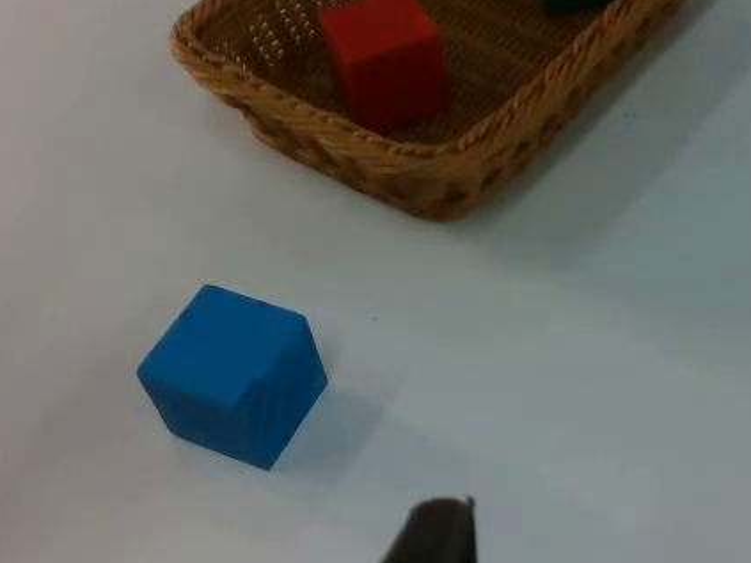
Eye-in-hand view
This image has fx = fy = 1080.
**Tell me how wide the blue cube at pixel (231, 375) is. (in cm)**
6.6 centimetres

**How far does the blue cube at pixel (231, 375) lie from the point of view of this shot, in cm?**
42.2 centimetres

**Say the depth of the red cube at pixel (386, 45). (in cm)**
52.6 centimetres

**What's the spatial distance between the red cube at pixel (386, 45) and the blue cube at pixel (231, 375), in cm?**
18.9 centimetres

